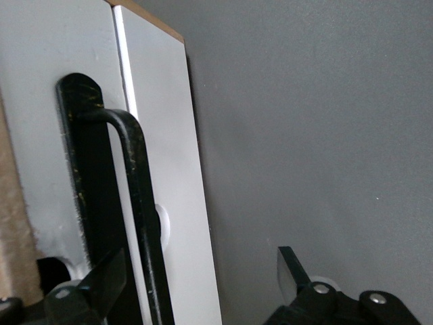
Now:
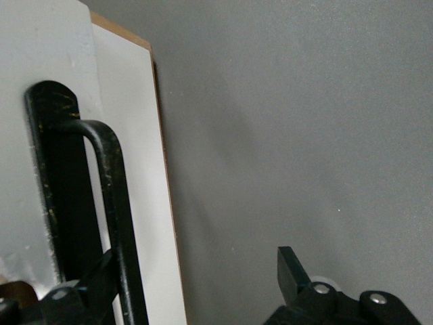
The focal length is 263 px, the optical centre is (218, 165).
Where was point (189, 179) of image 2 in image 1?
[222, 172]
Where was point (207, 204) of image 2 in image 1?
[241, 197]
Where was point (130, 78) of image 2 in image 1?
[169, 70]
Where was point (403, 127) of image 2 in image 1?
out of view
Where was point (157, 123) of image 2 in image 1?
[192, 116]
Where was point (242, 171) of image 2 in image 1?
[278, 163]
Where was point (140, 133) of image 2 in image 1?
[178, 126]
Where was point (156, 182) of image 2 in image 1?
[192, 175]
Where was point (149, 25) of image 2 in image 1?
[182, 18]
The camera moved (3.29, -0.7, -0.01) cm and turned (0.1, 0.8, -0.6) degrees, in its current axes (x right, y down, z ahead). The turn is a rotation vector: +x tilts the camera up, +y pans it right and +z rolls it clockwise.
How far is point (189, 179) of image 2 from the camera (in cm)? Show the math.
Match in image 1: (222, 172)
Lens distortion: small
Corrected for the turn = (222, 172) rotated by (-0.1, -0.8, 0.6) degrees = (218, 172)
Parallax in x = 218 - 189 = 29 px
Pixels from centre = 218 - 218 = 0 px
Depth = (focal length * move right - pixels from centre * move ahead) / parallax = (263 * 3.29 - 0 * (-0.01)) / 29 = (865.27 - 0) / 29 = 865.27 / 29 = 29.8 cm
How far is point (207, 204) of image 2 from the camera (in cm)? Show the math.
Match in image 1: (241, 197)
Lens distortion: small
Corrected for the turn = (241, 197) rotated by (-0.1, -0.8, 0.6) degrees = (237, 198)
Parallax in x = 237 - 207 = 30 px
Pixels from centre = 237 - 218 = 19 px
Depth = (focal length * move right - pixels from centre * move ahead) / parallax = (263 * 3.29 - 19 * (-0.01)) / 30 = (865.27 - (-0.19)) / 30 = 865.46 / 30 = 28.8 cm
